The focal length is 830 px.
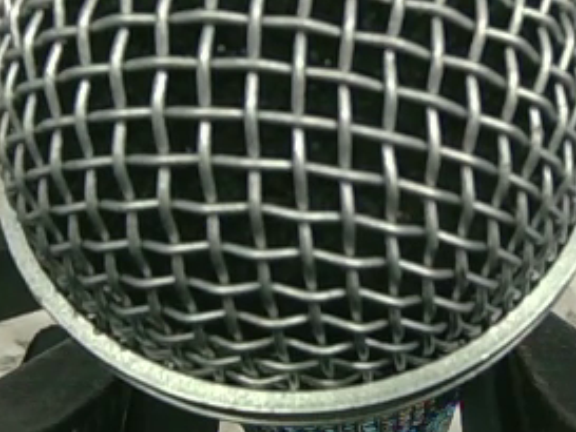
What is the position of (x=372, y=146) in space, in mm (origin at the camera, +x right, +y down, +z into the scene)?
(7, -6, 67)

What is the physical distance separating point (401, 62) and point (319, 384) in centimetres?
3.1

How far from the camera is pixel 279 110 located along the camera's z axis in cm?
6.7

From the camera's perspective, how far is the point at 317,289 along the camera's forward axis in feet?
0.232

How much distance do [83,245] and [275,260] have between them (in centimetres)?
1.8

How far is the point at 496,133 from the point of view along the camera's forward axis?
0.069m

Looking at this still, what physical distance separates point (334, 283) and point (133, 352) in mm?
22

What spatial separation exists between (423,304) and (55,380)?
0.040 meters

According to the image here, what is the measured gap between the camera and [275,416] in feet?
0.257

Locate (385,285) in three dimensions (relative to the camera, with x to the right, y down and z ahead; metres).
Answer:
(0.008, 0.006, 0.071)

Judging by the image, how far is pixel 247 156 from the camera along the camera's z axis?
0.222ft

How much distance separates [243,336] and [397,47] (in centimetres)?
2.8

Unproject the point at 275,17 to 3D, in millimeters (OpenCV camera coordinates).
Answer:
(-1, -16, 67)

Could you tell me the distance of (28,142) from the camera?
7.6cm

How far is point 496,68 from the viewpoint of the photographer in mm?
69

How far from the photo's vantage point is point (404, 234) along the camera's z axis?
0.068m

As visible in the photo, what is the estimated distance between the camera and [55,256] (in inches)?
3.10

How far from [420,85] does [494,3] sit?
10 millimetres
